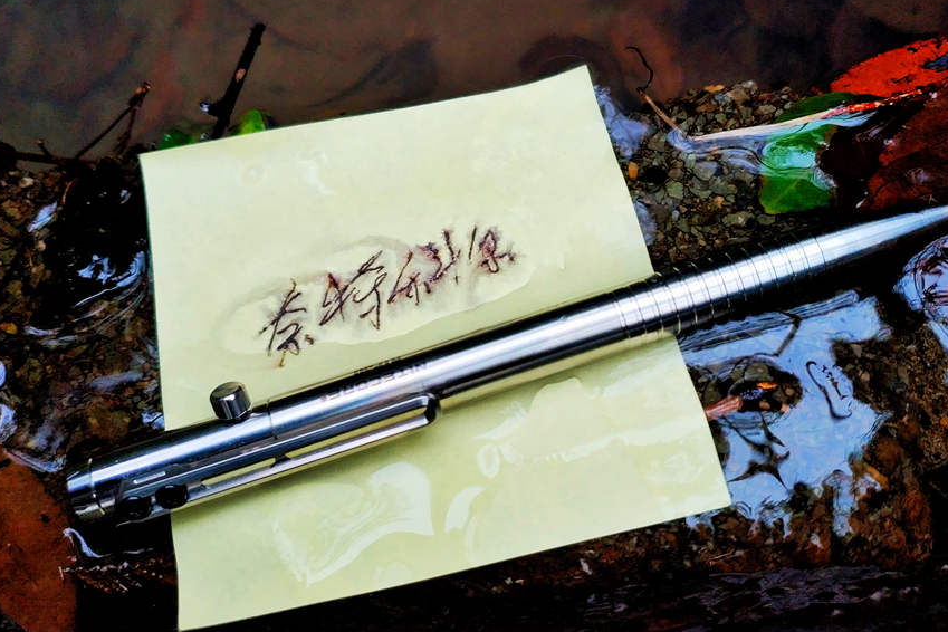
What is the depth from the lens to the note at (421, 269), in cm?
15.8
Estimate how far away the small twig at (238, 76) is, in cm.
17.7
